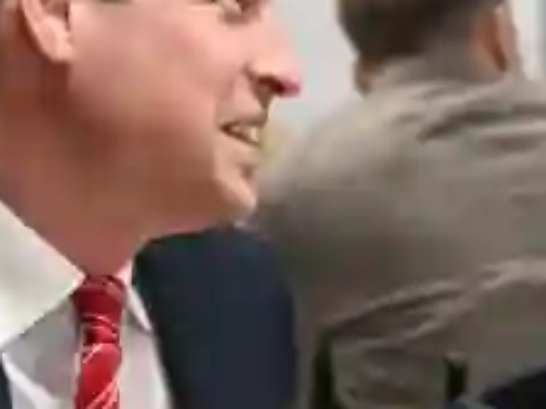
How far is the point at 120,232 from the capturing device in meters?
1.80

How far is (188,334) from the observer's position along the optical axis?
1.92 metres

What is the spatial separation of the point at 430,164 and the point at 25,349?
7.49 ft

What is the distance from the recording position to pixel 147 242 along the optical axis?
1885 mm

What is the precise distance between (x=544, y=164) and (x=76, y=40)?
2.40 metres

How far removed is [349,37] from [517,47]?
19.8 inches

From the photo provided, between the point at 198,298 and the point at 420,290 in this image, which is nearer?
the point at 198,298

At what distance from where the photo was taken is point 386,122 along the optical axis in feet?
13.3

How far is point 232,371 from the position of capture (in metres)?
1.93

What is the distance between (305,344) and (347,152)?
30cm

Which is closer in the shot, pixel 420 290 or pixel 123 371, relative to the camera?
pixel 123 371

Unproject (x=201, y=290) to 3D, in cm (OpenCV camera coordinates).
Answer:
(-5, 6, 195)

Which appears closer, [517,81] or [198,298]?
[198,298]

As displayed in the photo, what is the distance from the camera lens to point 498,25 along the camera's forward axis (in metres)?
4.29

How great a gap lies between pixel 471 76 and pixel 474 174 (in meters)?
0.17

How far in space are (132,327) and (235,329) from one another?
8 cm

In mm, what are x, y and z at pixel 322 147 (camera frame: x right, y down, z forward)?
(70, -81, 4104)

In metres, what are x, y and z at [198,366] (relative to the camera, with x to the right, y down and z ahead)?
(-0.05, 0.11, 1.91)

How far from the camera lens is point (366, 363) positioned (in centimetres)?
418

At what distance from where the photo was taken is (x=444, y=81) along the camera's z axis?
4.15 metres

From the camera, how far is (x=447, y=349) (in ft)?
13.6
